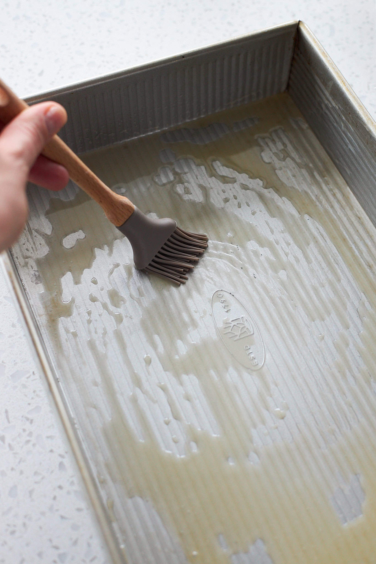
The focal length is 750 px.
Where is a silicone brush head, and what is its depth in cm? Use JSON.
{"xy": [162, 246], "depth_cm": 46.3}
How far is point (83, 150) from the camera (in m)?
0.50
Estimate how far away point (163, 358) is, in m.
0.44
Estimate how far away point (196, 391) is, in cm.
43.7
